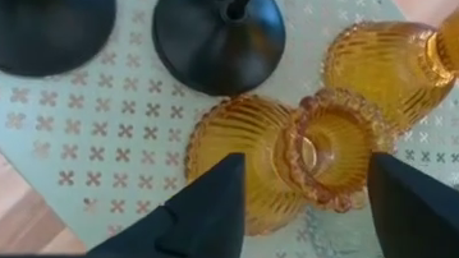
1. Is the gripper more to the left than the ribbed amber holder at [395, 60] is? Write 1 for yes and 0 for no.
1
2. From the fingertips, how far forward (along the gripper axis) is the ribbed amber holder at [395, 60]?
About 10.8 cm
